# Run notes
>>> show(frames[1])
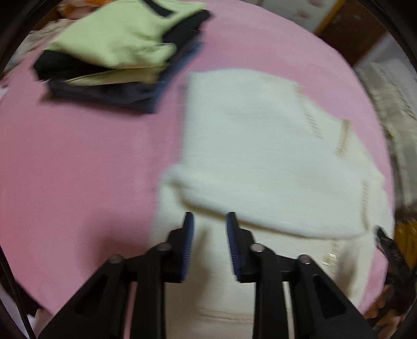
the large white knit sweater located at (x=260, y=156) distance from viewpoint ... 21.5 cm
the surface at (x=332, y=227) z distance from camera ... 22.1 cm
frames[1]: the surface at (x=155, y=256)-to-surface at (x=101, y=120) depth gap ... 12.6 cm
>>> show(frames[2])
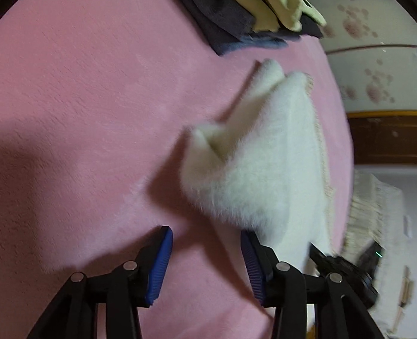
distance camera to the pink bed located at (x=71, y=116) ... 6.5 cm
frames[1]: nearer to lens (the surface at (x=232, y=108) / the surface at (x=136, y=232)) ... the surface at (x=136, y=232)
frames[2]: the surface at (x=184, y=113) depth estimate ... 10.9 cm
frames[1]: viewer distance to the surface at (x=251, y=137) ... 21.9 cm
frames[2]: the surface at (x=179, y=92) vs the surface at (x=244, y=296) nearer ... the surface at (x=179, y=92)
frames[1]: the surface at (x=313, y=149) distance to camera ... 25.6 cm
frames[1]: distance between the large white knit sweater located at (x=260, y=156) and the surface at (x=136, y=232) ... 18.8 cm
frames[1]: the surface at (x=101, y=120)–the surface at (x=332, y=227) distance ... 43.0 cm
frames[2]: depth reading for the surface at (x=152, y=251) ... 8.0 cm
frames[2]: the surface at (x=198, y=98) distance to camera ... 11.7 cm
